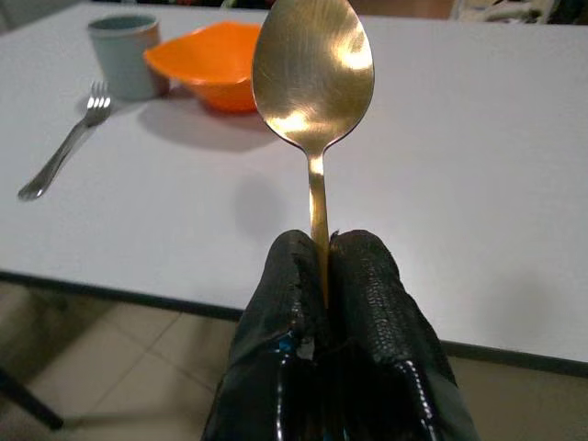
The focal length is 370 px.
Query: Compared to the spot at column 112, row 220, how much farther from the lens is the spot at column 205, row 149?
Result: 3.0 inches
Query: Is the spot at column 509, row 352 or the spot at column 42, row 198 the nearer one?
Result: the spot at column 509, row 352
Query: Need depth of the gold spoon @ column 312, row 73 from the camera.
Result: 4.9 inches
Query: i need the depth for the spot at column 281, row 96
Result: 4.9 inches
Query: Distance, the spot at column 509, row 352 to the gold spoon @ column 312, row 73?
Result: 7.5 inches
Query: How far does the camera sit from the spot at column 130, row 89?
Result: 16.6 inches
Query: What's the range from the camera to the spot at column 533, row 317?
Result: 8.8 inches
